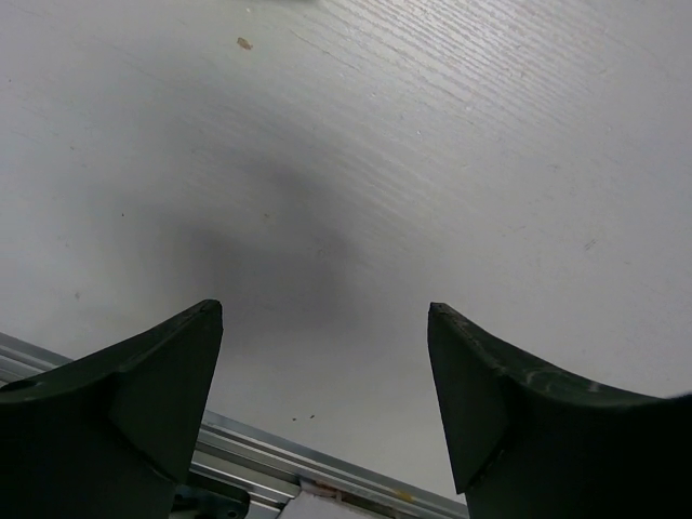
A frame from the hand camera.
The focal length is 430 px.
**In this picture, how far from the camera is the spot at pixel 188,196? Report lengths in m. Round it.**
about 0.21 m

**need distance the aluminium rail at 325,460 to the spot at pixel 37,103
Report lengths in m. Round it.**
about 0.27 m

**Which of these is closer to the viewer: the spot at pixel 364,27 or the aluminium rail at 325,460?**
the spot at pixel 364,27

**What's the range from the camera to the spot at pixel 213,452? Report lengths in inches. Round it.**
about 12 in

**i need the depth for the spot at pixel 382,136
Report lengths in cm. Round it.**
about 20 cm

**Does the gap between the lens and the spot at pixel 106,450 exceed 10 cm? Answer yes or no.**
no

